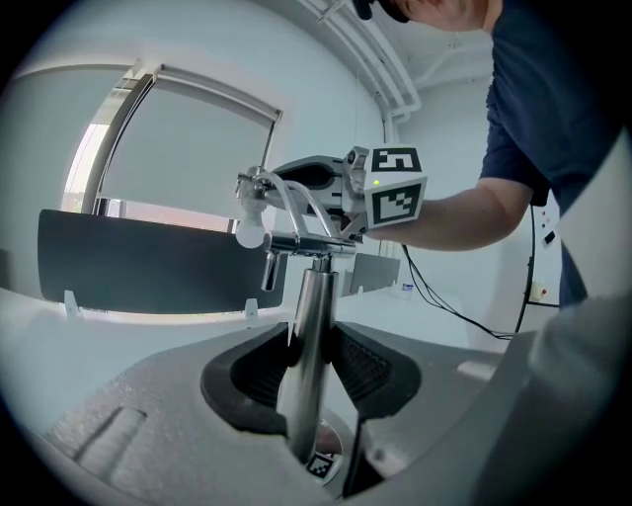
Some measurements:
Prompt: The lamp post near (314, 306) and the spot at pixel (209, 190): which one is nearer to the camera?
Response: lamp post near (314, 306)

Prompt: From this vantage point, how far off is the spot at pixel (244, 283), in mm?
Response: 424

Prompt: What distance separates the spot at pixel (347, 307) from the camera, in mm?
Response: 635

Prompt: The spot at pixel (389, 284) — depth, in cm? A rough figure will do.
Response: 121

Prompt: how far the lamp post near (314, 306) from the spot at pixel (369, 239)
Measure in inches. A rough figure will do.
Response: 46

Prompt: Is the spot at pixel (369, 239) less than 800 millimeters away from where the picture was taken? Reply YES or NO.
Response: NO

